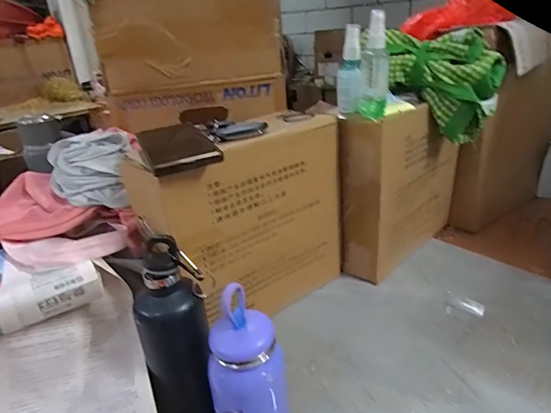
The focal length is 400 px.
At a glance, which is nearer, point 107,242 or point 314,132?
point 107,242

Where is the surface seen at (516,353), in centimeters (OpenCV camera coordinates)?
(30.9, 18.9, 51.1)

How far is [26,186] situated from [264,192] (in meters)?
0.359

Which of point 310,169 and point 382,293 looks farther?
point 382,293

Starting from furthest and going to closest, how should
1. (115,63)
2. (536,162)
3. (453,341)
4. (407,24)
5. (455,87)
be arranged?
(536,162), (407,24), (115,63), (455,87), (453,341)

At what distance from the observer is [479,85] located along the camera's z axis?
23.50 inches

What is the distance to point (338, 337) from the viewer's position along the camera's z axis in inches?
22.02

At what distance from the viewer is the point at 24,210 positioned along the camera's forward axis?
56.5 cm

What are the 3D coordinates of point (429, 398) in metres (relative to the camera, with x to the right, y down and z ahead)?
(0.180, 0.225, 0.466)

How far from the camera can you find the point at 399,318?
1.937 ft

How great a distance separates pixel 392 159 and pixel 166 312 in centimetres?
38.4

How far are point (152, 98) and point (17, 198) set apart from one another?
271mm

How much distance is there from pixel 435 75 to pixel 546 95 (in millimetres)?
414

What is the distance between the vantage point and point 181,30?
0.709 metres

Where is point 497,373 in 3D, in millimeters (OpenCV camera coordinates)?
(273, 206, 489)

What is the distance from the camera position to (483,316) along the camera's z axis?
0.570 meters

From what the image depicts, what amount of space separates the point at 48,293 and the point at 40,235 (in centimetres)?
19.8

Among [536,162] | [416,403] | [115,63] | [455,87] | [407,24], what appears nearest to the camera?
[416,403]

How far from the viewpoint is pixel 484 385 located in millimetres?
474

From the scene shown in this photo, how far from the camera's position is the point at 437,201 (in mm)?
764

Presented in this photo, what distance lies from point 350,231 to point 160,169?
1.180ft

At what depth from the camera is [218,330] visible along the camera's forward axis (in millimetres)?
372

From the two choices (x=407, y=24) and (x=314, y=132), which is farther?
(x=407, y=24)
